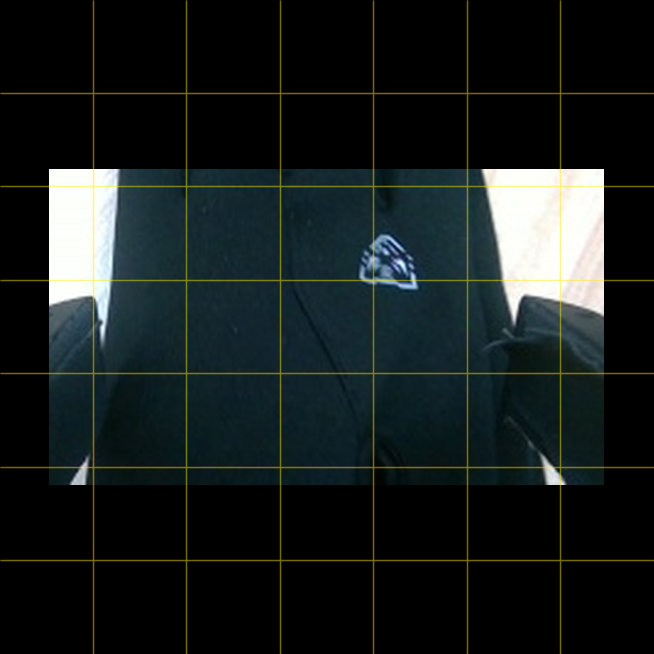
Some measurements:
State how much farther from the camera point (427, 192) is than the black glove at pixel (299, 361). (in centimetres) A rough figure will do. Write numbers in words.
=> Four centimetres.
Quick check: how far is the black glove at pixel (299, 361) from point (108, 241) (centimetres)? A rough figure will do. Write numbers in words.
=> Seven centimetres.
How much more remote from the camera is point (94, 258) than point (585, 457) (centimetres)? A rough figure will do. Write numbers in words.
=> Six centimetres.
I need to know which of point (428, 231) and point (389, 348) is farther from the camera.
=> Point (428, 231).
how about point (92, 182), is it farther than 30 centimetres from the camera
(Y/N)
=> N.
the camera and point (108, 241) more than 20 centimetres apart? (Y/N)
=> N.
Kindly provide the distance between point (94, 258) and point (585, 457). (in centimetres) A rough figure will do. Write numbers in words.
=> Thirteen centimetres.
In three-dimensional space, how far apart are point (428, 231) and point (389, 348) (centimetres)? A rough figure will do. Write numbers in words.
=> Four centimetres.
